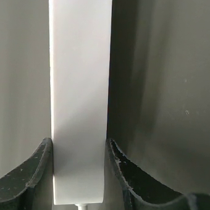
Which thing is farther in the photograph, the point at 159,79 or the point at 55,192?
the point at 159,79

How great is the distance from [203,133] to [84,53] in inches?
2.73

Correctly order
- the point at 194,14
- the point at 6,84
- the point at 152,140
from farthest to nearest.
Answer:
the point at 6,84
the point at 152,140
the point at 194,14

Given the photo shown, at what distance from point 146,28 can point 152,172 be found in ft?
0.271

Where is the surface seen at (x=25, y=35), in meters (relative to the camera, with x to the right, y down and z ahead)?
(-0.093, -0.081, 0.277)

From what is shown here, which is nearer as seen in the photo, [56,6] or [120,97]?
[56,6]

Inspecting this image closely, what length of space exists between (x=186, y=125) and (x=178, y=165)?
22 millimetres

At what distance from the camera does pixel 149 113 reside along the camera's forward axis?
0.462 ft

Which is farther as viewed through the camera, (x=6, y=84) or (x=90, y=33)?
(x=6, y=84)

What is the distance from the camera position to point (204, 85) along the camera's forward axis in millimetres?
114

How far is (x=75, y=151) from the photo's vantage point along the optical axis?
137 millimetres

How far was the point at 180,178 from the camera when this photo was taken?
5.04 inches

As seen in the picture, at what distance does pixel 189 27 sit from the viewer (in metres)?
0.117

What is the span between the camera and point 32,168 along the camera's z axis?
0.304 feet

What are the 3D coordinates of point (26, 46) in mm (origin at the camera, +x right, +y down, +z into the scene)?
(-92, -68, 278)

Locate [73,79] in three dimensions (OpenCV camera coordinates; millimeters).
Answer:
(-17, -13, 126)

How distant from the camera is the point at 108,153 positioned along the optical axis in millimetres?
118

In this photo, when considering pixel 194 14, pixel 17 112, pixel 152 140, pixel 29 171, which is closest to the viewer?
pixel 29 171

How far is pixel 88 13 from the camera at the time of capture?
0.119 m

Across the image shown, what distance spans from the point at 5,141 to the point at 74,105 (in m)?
0.296

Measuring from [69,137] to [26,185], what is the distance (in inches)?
2.30

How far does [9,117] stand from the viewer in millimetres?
357

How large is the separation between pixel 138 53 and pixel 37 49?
14.6 centimetres
